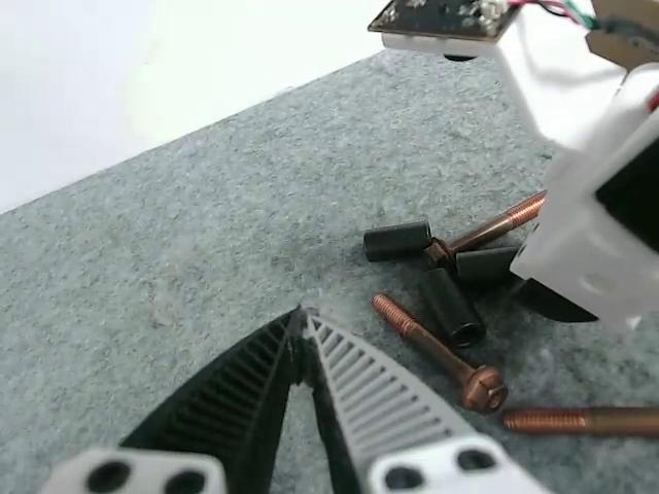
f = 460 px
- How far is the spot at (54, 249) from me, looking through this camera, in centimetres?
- ~36.3 centimetres
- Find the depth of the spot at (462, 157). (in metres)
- ~0.287 metres
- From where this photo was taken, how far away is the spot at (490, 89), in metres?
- ~0.327 metres
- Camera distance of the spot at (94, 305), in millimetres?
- ~301 millimetres
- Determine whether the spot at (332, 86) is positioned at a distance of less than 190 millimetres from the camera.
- no
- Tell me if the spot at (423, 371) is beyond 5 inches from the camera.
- yes
